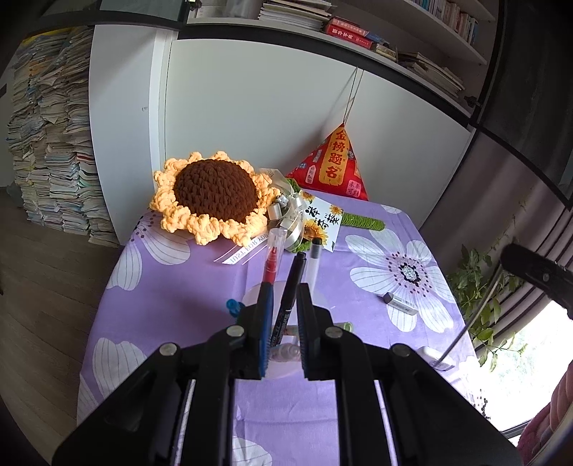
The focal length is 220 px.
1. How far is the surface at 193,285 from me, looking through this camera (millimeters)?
Somewhere near 253 millimetres.
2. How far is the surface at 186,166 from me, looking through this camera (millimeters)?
Somewhere near 337 millimetres.
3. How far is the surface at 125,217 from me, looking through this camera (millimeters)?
Somewhere near 642 millimetres.
